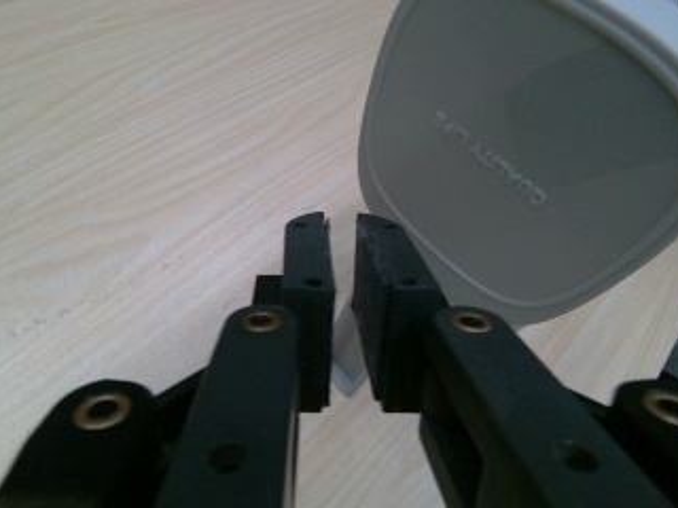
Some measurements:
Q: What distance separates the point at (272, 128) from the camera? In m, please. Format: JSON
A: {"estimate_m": 0.305}
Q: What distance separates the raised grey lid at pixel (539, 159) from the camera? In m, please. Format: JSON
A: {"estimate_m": 0.104}
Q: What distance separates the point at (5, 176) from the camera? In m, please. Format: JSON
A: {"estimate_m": 0.241}
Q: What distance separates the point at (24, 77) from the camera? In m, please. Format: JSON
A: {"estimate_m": 0.286}
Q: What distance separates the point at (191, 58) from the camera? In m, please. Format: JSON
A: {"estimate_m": 0.330}
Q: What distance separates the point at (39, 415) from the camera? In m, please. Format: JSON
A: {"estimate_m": 0.182}
